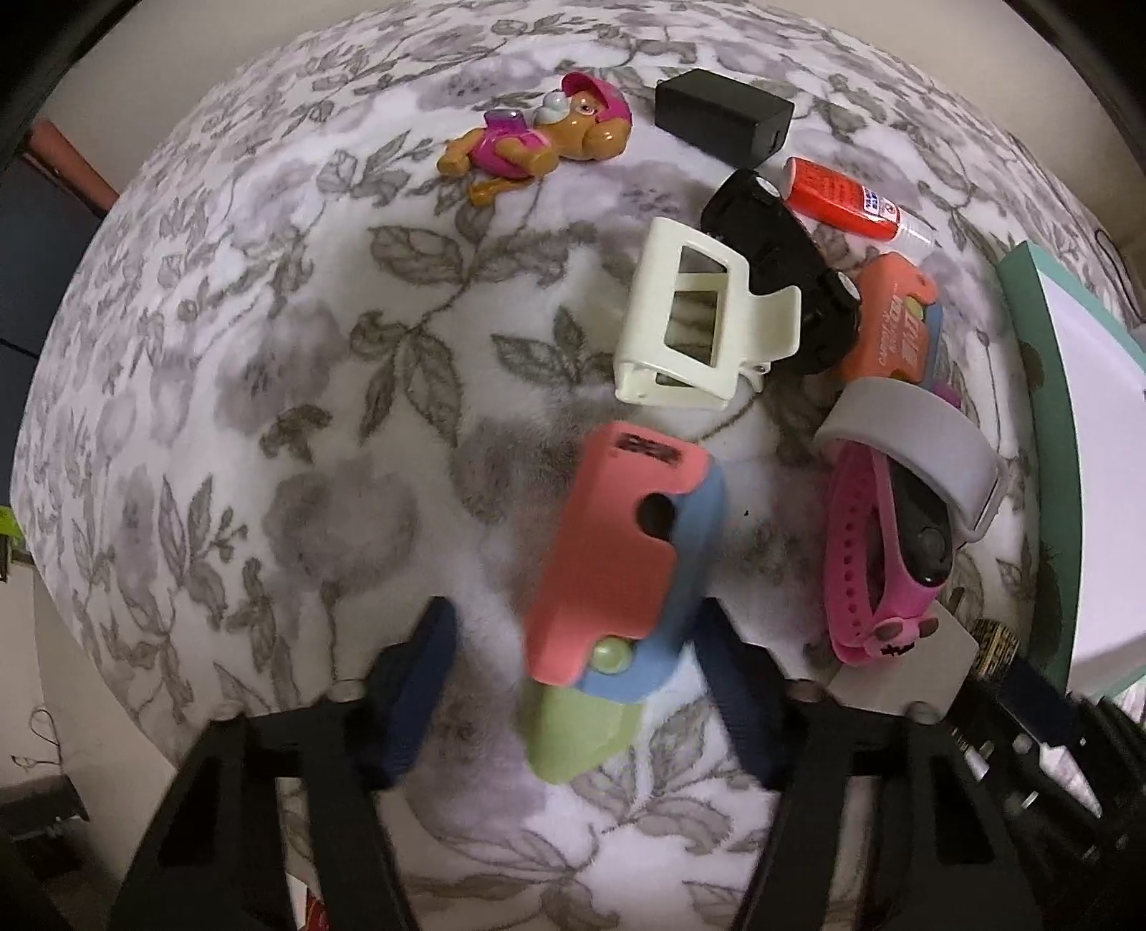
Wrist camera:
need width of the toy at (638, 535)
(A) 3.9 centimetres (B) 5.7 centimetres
A
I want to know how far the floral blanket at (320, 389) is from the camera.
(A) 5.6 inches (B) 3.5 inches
A
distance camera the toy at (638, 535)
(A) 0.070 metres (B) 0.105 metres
B
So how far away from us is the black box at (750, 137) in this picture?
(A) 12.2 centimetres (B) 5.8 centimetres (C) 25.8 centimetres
A
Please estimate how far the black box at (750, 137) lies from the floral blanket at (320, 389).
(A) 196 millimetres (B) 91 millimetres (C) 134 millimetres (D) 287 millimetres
A
